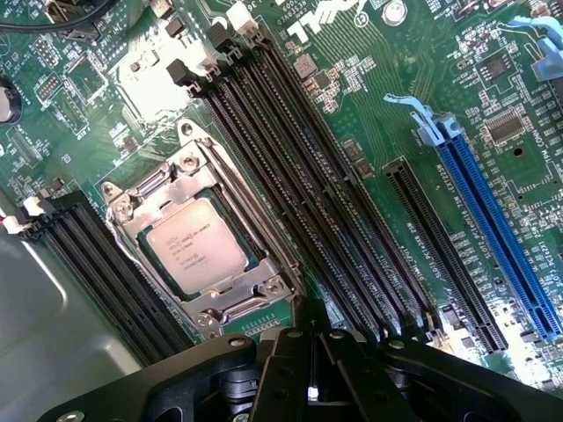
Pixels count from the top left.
quick q: the cpu at 194,246 farther from cam than the point at 76,352?
a. Yes
b. No
b. No
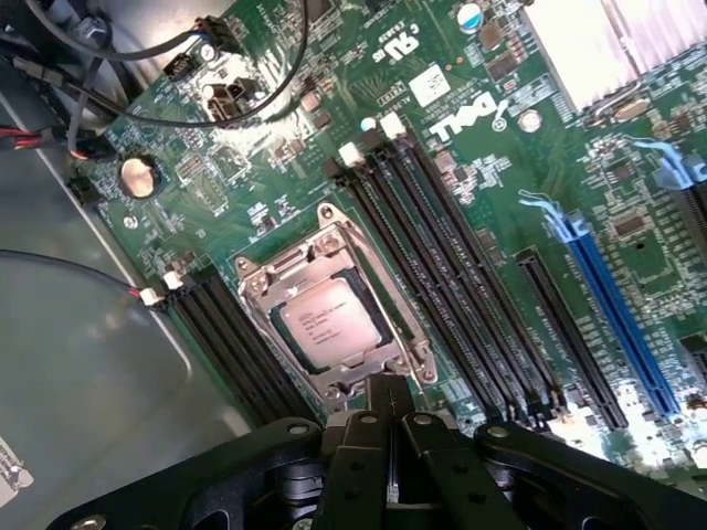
quick q: the point at 524,152 farther from cam than the coin cell battery at 137,172?
a. Yes
b. No
b. No
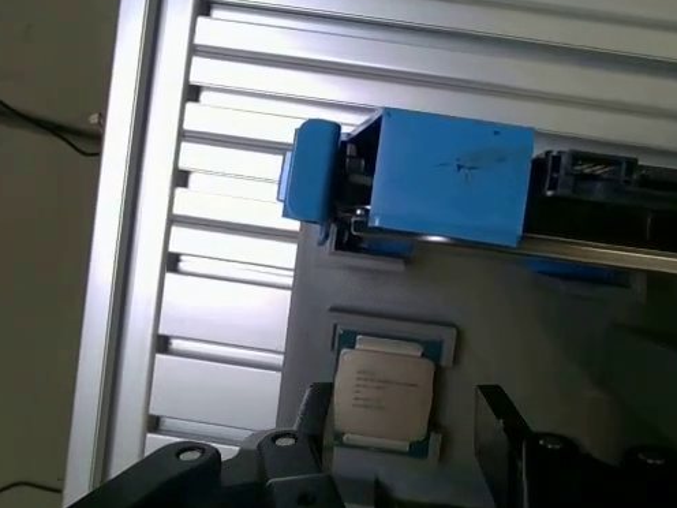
quick q: the point at 426,186 farther from cam than the grey holder at 448,340?
a. No
b. Yes
a. No
